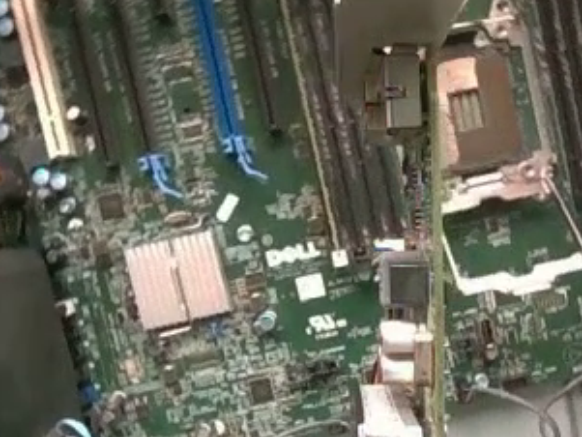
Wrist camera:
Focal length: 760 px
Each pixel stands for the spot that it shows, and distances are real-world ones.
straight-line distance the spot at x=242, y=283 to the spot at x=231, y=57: 11.1 cm
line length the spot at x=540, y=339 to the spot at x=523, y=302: 2.1 cm
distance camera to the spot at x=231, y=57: 38.1 cm
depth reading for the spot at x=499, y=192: 36.5 cm
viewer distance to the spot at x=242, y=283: 38.1 cm
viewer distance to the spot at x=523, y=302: 37.5 cm
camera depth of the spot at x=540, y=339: 37.6 cm
